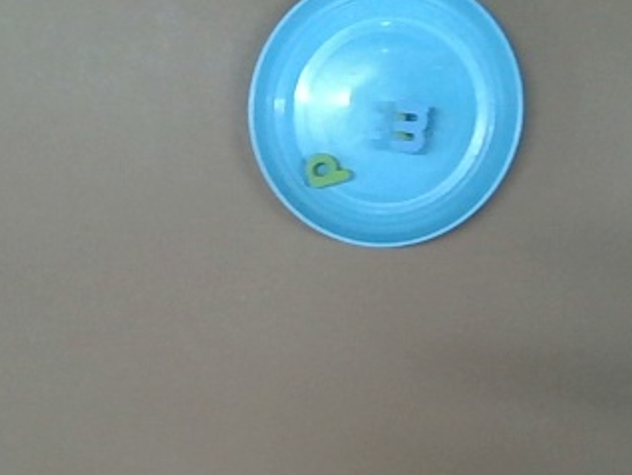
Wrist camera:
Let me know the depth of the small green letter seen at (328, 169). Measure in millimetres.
That's 599 mm.
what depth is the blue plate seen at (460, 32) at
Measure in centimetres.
Roughly 57.6 cm.
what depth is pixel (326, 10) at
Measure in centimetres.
Close to 58.1 cm.
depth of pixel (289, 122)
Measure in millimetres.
Roughly 599 mm.
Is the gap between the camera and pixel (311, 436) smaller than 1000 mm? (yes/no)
Yes.
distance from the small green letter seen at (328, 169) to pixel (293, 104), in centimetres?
Best guess: 5.7 cm.
